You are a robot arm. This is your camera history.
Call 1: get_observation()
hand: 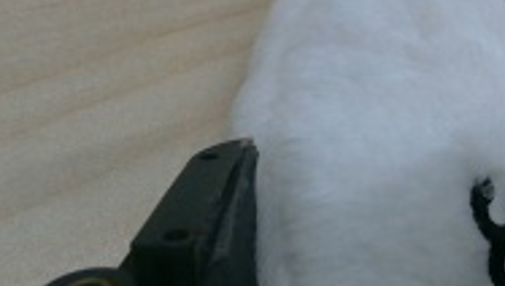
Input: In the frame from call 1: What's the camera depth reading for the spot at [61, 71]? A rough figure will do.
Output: 5 in
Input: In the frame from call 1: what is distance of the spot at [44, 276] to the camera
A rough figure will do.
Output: 5 in
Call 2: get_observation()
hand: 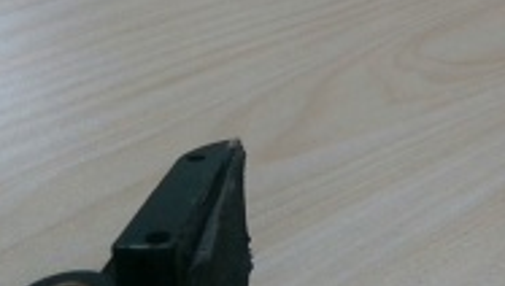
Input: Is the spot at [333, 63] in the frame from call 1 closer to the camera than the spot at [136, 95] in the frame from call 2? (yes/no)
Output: yes
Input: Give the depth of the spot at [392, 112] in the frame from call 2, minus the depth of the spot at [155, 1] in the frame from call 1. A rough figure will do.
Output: 3 in
